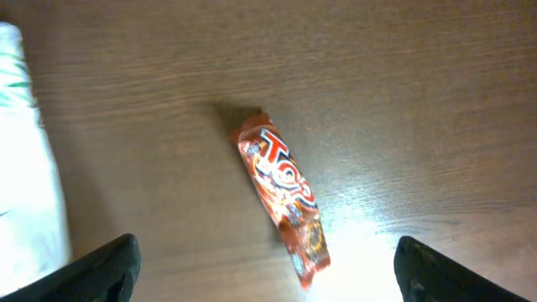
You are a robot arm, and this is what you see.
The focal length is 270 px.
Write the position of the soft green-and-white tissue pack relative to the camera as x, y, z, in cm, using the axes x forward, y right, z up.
(20.1, -17.3, -6.6)
